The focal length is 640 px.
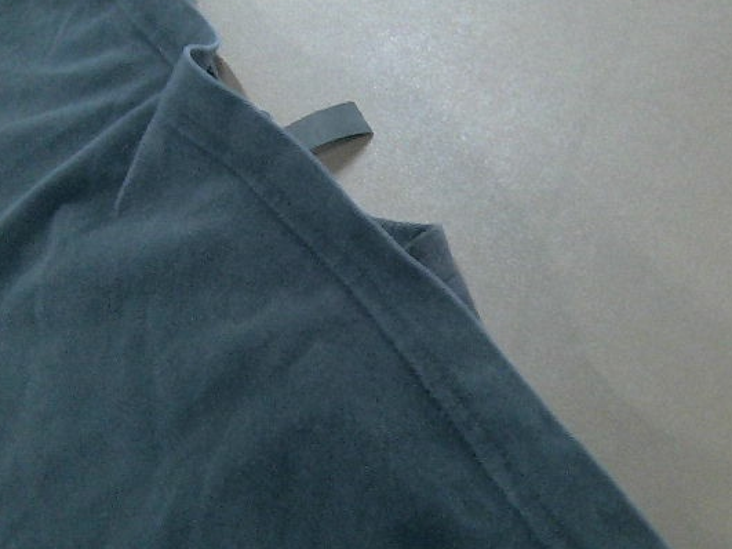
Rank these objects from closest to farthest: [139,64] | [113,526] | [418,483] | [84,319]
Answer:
[418,483] → [113,526] → [84,319] → [139,64]

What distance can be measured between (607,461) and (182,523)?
0.12 metres

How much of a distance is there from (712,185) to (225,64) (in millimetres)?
175

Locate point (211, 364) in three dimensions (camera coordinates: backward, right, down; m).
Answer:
(-0.202, -0.049, 0.029)

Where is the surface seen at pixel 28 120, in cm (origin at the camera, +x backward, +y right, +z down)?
(-26.5, -14.3, -6.5)

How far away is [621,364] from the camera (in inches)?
6.60

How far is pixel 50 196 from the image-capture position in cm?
24.4

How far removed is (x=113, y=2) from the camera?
0.27 metres

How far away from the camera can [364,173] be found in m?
0.21

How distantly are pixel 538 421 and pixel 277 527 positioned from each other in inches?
3.06

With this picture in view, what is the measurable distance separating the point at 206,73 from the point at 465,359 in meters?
0.14

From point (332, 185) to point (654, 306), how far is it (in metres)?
0.10

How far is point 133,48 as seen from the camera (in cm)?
26.0

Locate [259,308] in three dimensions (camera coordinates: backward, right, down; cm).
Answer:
(-20.4, -3.4, 1.1)

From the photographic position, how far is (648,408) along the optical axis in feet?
0.53

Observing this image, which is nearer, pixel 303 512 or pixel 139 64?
pixel 303 512

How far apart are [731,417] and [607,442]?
0.095ft

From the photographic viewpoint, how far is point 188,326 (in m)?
0.21

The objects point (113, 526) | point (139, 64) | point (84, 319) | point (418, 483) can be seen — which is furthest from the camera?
point (139, 64)

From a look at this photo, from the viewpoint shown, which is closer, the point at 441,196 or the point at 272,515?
the point at 272,515

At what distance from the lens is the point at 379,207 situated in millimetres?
205

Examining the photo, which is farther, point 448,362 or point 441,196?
point 441,196

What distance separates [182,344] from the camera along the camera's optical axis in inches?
8.18
